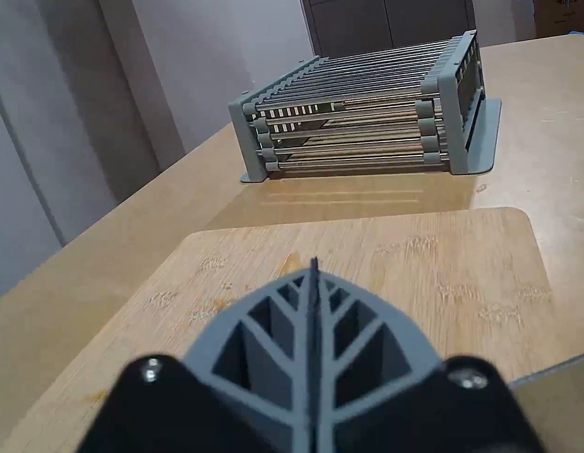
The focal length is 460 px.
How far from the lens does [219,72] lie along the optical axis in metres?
2.42

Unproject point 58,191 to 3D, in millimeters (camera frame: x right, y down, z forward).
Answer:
(-900, -118, 1727)

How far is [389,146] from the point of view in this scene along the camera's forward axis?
444 millimetres

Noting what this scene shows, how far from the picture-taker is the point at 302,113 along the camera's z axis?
447 mm

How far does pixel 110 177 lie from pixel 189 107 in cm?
50.6

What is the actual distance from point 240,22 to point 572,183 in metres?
3.15

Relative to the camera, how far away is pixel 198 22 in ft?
7.39

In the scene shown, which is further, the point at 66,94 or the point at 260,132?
the point at 66,94

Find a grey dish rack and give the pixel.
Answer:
(361,118)

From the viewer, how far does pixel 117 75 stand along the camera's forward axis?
1999 millimetres

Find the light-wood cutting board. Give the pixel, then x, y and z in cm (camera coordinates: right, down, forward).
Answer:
[445,272], at (8.4, 2.7, 24.8)

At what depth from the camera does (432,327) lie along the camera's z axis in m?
0.22

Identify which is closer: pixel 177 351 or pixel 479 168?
pixel 177 351

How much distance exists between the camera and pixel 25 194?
1.39 metres

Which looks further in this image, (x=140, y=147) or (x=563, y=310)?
(x=140, y=147)

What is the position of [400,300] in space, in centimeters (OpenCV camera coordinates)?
(5.6, 4.0, 24.0)

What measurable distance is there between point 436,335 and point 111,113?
6.682ft

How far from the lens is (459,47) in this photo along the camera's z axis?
1.363ft

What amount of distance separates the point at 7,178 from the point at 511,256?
4.861ft
